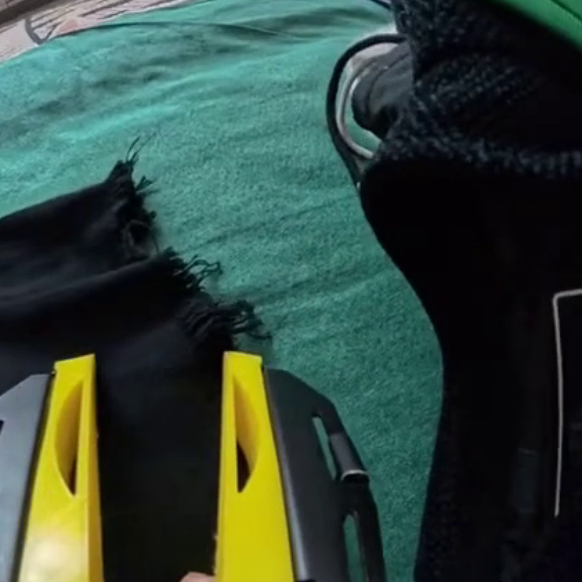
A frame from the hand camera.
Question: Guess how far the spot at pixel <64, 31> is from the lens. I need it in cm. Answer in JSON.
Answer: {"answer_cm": 107.3}

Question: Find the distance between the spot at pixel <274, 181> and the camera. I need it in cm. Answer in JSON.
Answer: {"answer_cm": 67.0}

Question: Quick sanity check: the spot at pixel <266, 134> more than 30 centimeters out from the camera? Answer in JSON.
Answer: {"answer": true}

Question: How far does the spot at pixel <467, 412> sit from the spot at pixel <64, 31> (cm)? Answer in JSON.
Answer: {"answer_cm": 155.7}

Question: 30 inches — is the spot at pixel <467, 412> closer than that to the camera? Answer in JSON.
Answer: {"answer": true}

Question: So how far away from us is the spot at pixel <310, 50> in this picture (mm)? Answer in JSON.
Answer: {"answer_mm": 937}

